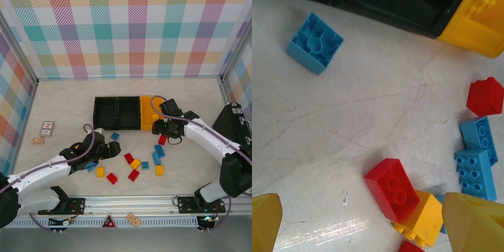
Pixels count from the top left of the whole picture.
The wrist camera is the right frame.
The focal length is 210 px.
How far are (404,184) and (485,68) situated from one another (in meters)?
0.249

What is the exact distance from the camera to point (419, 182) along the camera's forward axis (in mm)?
233

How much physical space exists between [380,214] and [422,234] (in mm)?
41

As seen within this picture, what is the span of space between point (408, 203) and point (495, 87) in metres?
0.198

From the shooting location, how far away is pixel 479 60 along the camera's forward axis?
328 mm

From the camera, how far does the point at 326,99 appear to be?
0.177 meters

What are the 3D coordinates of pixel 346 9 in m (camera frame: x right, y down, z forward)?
(-0.027, -0.098, 0.170)

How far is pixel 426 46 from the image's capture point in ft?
0.849

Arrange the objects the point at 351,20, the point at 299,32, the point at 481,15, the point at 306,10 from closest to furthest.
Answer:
the point at 299,32 → the point at 306,10 → the point at 351,20 → the point at 481,15

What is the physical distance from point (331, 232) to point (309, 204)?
3.2 cm

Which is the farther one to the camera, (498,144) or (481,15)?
(498,144)

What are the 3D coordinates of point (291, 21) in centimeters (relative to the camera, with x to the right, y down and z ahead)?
(-7.2, -8.6, 16.4)

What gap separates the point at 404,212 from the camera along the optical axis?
0.188 m

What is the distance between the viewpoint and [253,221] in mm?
67

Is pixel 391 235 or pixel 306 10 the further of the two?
pixel 391 235

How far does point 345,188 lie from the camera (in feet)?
0.593

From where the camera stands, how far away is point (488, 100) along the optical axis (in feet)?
0.900
